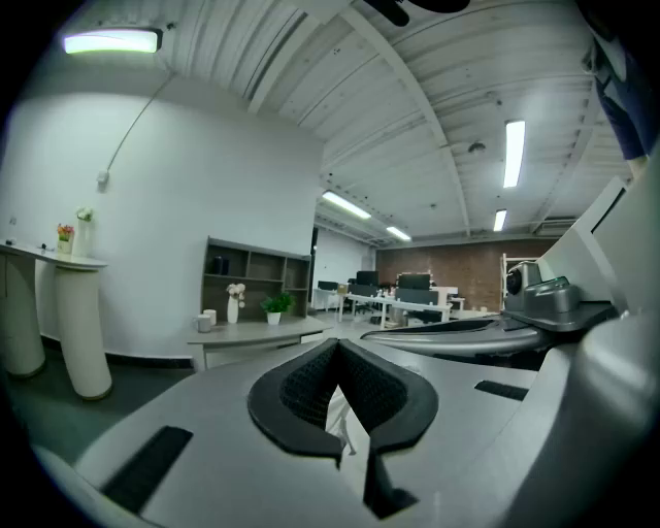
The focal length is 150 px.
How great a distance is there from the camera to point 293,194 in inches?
59.01

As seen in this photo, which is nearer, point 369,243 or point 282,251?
point 282,251

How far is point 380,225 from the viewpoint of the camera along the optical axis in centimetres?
452.1

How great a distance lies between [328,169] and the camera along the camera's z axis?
7.725ft

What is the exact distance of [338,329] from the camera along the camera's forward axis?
319.4 cm

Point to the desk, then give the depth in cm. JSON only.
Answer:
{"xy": [259, 333], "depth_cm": 89.7}

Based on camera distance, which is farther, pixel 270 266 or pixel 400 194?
pixel 400 194

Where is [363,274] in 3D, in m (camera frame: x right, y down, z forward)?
(0.701, 0.252, 3.494)

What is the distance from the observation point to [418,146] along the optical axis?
1.627 meters

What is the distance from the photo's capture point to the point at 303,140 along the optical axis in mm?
1572

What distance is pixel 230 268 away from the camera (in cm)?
109.8

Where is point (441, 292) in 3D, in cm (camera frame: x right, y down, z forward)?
(178.1, 46.8, 222.4)

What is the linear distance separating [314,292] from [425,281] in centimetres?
293.0

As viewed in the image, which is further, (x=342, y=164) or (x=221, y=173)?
(x=342, y=164)

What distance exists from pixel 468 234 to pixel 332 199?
13.819 feet

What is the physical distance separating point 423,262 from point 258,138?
5.427 m

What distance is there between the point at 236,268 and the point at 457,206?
4057mm

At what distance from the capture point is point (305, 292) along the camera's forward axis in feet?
4.750
